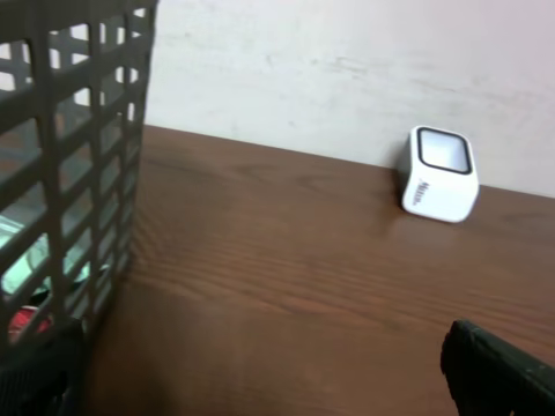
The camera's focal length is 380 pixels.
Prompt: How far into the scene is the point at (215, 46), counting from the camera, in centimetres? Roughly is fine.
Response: It's about 54 cm away.

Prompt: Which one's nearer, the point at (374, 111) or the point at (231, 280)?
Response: That would be the point at (231, 280).

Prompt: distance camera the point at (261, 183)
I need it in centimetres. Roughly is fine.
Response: Looks like 51 cm.

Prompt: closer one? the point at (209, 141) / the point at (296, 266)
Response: The point at (296, 266) is in front.

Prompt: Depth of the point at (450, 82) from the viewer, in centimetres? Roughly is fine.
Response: It's about 56 cm away.

